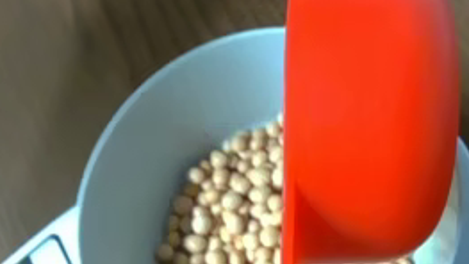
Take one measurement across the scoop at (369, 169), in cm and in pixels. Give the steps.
Actual span ~ 2.9 cm
Edges: (284, 167), (452, 171)
Span in the image = sqrt((452 - 284)**2 + (171 - 167)**2) = 168 px
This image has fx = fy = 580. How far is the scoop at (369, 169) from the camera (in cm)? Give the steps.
Depth = focal length * actual span / span in the image = 580 * 2.9 / 168 = 10.0 cm
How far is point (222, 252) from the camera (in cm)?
20.7
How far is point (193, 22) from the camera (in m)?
0.314
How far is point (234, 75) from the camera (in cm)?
20.4
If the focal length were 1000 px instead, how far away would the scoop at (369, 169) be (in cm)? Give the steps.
Depth = focal length * actual span / span in the image = 1000 * 2.9 / 168 = 17.3 cm
